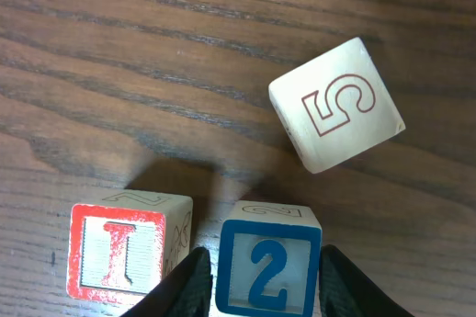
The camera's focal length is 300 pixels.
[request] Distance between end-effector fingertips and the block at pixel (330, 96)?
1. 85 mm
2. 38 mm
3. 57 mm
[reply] 3
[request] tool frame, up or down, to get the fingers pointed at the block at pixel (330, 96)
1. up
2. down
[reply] 1
